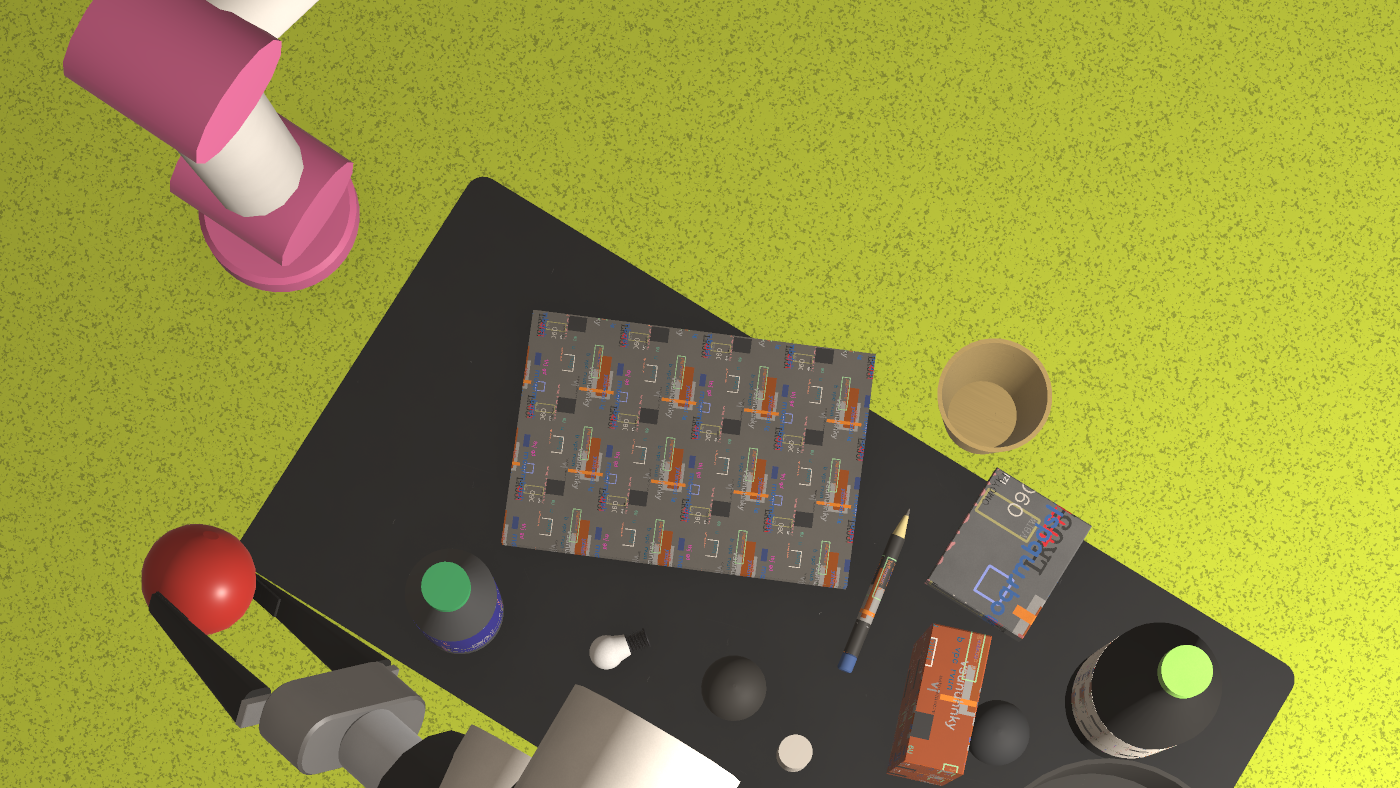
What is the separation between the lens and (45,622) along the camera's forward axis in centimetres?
243.6

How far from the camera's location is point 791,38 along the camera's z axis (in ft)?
8.20

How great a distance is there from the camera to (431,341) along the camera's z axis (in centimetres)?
246.4

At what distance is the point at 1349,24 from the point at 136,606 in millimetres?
907

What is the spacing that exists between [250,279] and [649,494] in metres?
0.30

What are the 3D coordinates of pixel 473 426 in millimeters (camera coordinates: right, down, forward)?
(-151, 22, 2456)

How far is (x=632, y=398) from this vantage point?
96.28 inches

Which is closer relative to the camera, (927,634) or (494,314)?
(927,634)

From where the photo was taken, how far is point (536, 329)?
96.51 inches

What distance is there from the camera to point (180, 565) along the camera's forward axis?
220.6 cm

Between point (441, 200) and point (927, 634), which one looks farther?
point (441, 200)

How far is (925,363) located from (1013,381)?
2.60 inches

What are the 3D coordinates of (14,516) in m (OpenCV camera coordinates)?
(-0.455, 0.081, 2.446)

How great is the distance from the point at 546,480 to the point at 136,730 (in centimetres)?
31.6

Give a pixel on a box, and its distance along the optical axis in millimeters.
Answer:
(1008, 554), 2421 millimeters

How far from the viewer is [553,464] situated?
2.44 metres

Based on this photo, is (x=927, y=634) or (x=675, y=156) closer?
(x=927, y=634)

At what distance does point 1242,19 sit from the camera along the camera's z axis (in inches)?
98.63
